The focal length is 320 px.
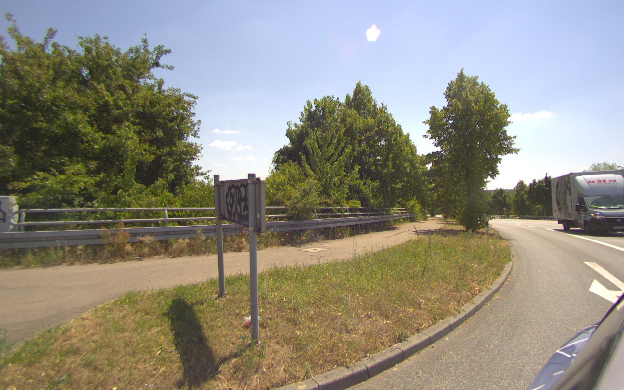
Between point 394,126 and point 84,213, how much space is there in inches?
627

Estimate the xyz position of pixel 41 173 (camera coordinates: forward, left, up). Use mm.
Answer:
(7881, 6506, 416)

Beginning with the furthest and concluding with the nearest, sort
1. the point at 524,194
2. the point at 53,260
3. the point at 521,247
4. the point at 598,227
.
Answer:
the point at 524,194 > the point at 598,227 > the point at 521,247 > the point at 53,260

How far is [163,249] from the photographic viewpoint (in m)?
7.51

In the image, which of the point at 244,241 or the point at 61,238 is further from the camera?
the point at 244,241

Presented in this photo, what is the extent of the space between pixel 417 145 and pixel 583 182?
46.0ft

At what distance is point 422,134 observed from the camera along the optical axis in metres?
17.6

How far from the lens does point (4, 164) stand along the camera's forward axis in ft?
23.6

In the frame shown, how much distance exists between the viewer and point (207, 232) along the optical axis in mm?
8187

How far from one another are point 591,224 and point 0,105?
78.9ft

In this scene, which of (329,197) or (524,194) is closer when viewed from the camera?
(329,197)

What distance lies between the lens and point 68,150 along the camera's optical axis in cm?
871

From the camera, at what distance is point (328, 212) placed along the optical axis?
13060mm

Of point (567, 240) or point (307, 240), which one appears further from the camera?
point (567, 240)

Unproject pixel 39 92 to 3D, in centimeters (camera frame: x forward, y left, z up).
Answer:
(834, 693, 245)

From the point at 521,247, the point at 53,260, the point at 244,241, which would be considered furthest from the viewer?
the point at 521,247

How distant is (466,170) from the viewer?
1703 centimetres

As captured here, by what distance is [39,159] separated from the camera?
7.68 m

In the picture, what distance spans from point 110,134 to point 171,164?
173 cm

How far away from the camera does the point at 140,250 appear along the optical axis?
7.11 m

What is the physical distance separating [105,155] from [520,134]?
17948 mm

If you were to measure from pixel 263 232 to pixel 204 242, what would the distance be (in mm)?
1680

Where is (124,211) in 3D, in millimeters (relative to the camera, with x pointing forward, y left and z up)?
(7922, 4503, -481)
